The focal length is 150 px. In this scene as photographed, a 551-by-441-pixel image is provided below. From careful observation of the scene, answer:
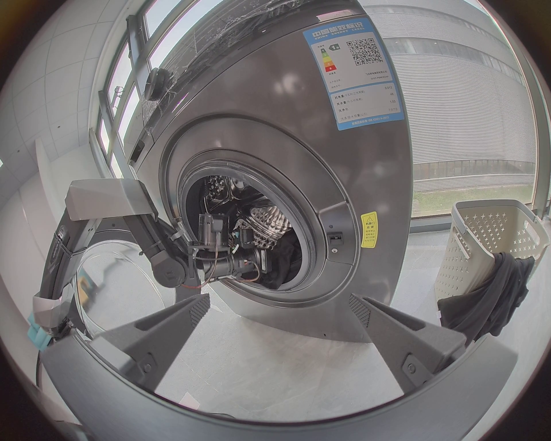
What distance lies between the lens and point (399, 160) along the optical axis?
0.12 meters

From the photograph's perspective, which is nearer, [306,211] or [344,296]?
[306,211]

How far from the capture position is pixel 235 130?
17.0 cm

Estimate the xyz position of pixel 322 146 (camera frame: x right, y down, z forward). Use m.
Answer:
(0.048, -0.077, 0.142)

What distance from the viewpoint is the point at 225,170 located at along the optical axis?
0.692ft

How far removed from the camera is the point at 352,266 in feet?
0.71

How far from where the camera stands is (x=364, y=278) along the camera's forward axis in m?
0.22

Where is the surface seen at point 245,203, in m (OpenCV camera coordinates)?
(-0.134, -0.073, 0.648)

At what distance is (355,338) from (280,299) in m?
0.29

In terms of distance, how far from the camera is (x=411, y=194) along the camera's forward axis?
0.13 m

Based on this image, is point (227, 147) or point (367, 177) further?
point (227, 147)

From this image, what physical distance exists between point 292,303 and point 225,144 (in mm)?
386

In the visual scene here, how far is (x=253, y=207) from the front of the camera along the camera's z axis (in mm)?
641

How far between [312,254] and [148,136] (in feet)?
1.30

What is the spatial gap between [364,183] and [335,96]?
93mm

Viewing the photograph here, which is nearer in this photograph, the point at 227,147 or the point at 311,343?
the point at 227,147

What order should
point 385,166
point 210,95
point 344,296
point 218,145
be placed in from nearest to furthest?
1. point 385,166
2. point 210,95
3. point 218,145
4. point 344,296

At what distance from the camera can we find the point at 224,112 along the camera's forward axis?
15.6 centimetres

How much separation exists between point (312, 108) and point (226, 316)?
85.1 cm

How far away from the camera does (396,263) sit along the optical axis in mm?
178

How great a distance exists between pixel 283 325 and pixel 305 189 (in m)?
0.51

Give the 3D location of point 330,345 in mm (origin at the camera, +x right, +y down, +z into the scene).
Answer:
(193, 440, 409)

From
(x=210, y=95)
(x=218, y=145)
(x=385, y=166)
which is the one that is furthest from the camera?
(x=218, y=145)
